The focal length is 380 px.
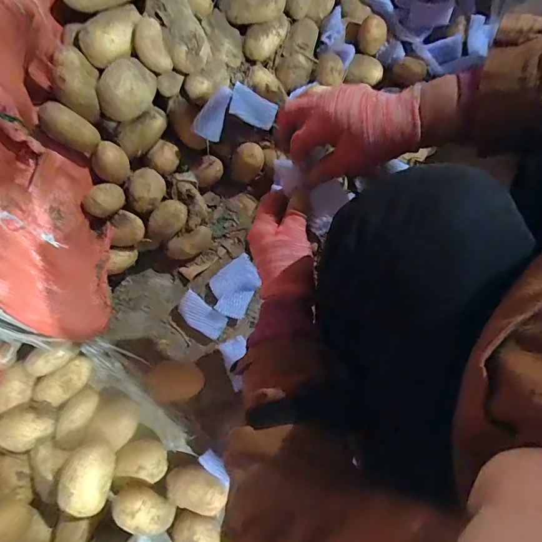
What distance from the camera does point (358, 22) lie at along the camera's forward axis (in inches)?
31.16

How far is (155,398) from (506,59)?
666mm

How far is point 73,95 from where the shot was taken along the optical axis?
555 millimetres

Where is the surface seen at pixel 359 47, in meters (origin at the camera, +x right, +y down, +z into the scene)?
(0.178, -0.447, 0.758)

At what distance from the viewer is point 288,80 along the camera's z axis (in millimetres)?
750

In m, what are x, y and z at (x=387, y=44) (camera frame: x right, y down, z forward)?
(0.236, -0.460, 0.769)

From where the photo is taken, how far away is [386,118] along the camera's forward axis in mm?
343

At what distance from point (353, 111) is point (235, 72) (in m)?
0.470

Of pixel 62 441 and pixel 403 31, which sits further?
pixel 403 31

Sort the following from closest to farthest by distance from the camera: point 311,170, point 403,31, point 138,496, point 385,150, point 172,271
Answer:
point 385,150 < point 311,170 < point 138,496 < point 172,271 < point 403,31

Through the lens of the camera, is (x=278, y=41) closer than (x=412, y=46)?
Yes

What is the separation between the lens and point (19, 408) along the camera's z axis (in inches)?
24.54

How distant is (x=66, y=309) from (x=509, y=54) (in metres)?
0.621

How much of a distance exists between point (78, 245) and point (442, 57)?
86.1 cm

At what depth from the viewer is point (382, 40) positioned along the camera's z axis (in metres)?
0.749

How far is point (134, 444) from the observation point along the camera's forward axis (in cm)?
62.0

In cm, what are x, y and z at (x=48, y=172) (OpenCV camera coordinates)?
(-32.9, -14.5, 56.0)

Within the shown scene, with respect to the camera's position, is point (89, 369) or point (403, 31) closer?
point (89, 369)

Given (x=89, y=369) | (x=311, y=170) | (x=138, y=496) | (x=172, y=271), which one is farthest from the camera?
(x=172, y=271)

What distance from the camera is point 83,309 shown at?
597 millimetres

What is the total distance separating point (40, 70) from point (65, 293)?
1.099 feet

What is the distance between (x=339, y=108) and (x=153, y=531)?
62.7 cm

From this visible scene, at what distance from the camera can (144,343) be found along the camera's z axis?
2.300ft
